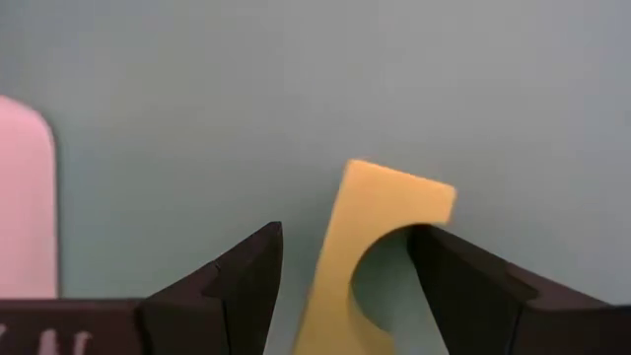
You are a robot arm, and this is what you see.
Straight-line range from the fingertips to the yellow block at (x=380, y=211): 1.2 inches.
